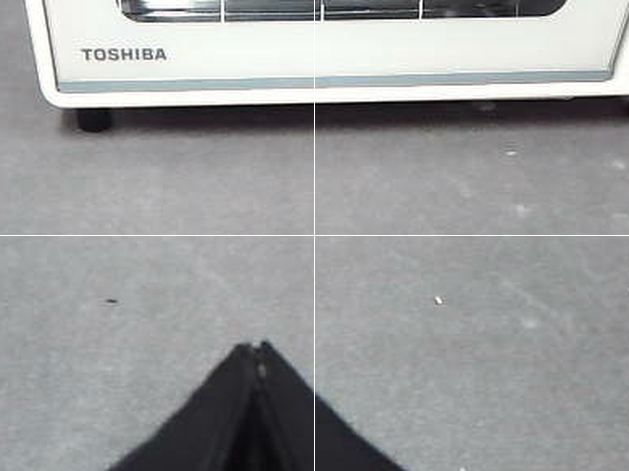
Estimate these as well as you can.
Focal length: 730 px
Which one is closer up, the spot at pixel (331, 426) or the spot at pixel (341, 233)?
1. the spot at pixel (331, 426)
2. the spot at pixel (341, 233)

1. the spot at pixel (331, 426)

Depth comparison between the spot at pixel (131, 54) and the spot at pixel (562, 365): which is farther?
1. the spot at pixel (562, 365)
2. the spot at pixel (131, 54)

2. the spot at pixel (131, 54)

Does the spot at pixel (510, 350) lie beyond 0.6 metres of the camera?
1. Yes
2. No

2. No

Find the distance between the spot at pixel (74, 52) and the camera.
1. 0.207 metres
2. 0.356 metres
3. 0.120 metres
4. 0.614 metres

2. 0.356 metres

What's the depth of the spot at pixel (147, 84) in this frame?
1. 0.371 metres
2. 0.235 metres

1. 0.371 metres

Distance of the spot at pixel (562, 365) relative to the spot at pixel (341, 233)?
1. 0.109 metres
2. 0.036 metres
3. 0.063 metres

1. 0.109 metres

